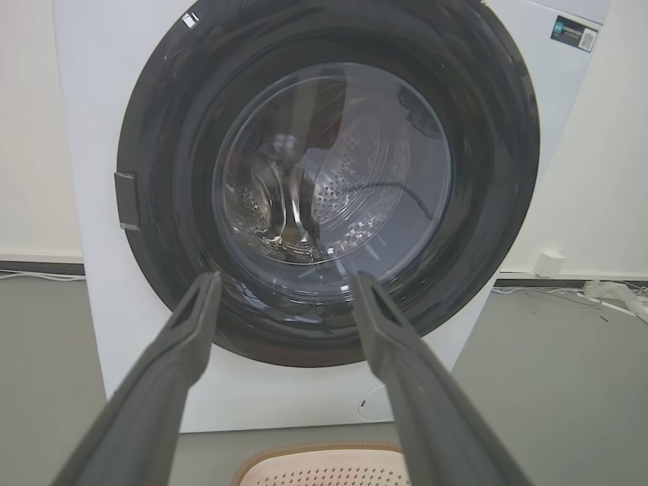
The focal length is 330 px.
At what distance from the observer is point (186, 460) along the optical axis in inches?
19.61

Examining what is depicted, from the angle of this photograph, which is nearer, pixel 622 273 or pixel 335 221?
pixel 335 221

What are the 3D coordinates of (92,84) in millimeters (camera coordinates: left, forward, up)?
(225, 290, 155)

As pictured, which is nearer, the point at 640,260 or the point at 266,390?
the point at 266,390

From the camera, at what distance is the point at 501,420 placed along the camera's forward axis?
0.67m

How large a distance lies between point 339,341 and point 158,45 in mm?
400

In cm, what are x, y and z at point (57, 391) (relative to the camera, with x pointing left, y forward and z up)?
(51.6, 58.0, -28.9)

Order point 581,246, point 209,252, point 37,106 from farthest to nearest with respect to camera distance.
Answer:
1. point 581,246
2. point 37,106
3. point 209,252

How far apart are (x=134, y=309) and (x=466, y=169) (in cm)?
45.5

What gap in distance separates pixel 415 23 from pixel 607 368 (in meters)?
0.97

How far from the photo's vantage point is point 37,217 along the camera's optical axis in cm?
90.8

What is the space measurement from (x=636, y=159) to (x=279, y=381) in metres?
1.19

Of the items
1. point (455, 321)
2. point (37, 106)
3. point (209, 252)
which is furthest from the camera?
point (37, 106)

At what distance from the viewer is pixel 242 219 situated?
40.6 cm

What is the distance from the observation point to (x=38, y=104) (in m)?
0.76

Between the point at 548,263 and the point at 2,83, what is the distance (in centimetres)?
164.6

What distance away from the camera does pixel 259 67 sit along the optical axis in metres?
0.32

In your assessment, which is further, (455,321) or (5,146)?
(5,146)

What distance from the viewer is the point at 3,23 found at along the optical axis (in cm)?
66.6

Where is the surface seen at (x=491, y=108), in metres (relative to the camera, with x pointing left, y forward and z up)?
(-0.182, 0.370, 0.147)

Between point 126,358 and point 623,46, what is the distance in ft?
4.12

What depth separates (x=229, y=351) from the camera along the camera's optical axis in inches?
18.31

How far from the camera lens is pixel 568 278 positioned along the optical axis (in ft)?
3.83
